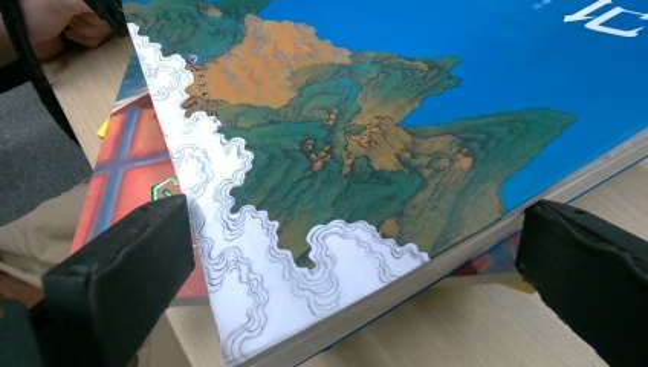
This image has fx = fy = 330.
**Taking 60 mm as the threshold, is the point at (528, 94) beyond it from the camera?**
Yes

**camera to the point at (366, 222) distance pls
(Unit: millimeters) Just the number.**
86

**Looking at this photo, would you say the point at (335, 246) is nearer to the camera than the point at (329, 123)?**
Yes

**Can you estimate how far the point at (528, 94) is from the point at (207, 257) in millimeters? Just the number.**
106

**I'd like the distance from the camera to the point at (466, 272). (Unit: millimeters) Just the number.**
96

